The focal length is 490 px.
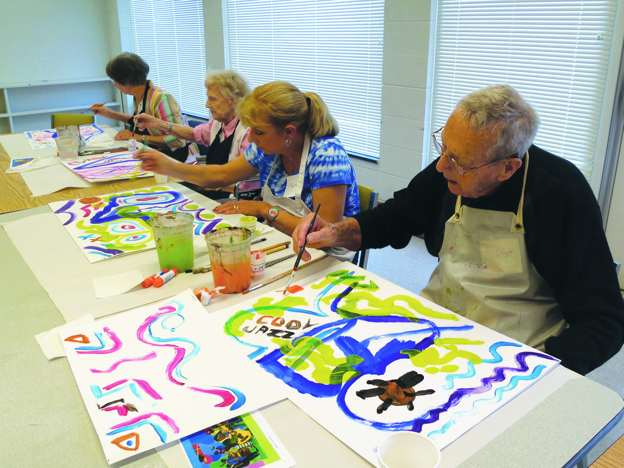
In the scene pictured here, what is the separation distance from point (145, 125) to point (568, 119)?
246 centimetres

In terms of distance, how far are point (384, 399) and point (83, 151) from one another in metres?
2.48

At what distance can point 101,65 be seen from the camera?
6.39m

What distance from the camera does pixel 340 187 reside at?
5.89ft

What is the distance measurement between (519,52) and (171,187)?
1.95 m

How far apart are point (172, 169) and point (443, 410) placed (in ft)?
5.37

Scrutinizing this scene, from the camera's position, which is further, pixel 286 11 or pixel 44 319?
pixel 286 11

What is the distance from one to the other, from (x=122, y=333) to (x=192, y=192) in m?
1.06

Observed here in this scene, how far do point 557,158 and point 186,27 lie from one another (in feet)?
16.5

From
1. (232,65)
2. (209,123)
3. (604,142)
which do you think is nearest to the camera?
(604,142)

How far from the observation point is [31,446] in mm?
785

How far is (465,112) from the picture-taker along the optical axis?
3.77 ft

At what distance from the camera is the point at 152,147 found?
314cm

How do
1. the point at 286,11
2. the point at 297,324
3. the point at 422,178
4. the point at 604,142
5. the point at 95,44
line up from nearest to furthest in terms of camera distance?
the point at 297,324 → the point at 422,178 → the point at 604,142 → the point at 286,11 → the point at 95,44

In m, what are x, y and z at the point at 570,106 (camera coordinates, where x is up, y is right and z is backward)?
(0.65, 1.31, -2.47)

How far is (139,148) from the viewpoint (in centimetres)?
258

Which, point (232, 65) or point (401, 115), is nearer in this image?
point (401, 115)

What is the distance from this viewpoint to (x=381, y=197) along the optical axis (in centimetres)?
354

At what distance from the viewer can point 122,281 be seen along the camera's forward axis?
4.24ft

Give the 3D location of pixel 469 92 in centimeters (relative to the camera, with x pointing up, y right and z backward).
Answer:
(85, 94, -291)

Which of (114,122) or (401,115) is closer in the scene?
(401,115)

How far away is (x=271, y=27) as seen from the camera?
4.22m

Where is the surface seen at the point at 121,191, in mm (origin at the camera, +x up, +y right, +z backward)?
(181, -818, -2086)
